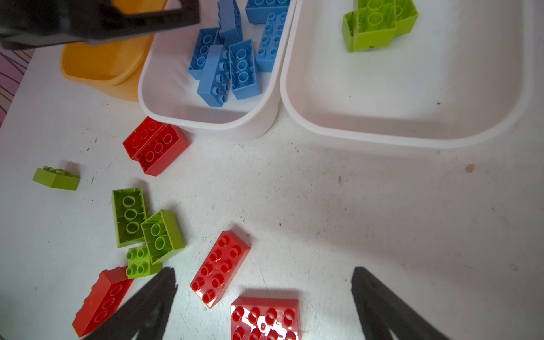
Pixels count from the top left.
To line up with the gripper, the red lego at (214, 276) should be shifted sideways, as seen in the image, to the right.
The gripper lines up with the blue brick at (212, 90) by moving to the left.
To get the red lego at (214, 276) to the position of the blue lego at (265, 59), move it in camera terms 52 mm to the right, 226 mm up and 37 mm forward.
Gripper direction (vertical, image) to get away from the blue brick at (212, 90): down.
